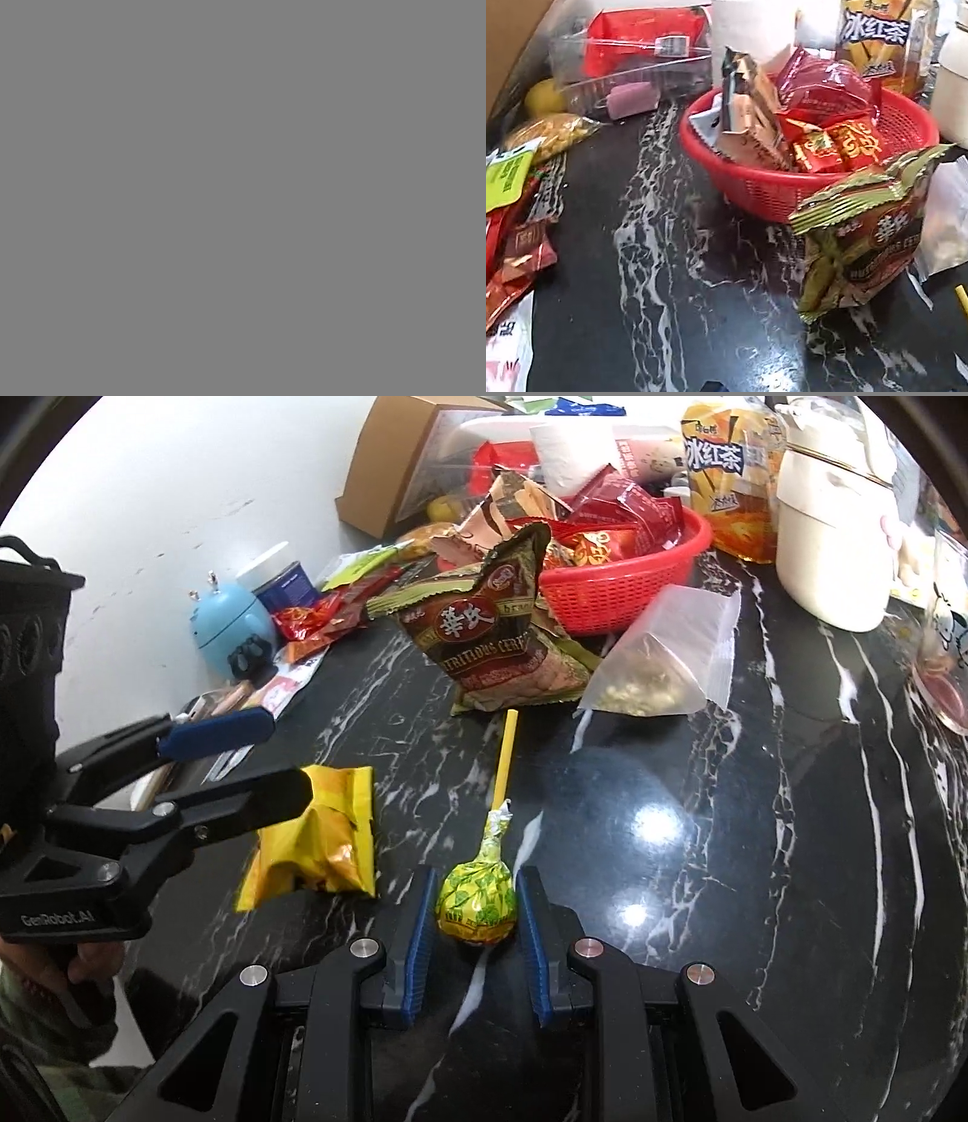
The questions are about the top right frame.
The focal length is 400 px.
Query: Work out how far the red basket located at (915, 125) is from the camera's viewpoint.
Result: 10.8 in
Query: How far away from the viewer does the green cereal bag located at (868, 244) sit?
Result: 6.4 in
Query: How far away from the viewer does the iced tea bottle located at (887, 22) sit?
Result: 13.8 in
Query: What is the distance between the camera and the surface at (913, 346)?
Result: 7.0 in
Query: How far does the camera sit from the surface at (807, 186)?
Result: 8.1 in
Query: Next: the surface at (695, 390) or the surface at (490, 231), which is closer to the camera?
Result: the surface at (695, 390)
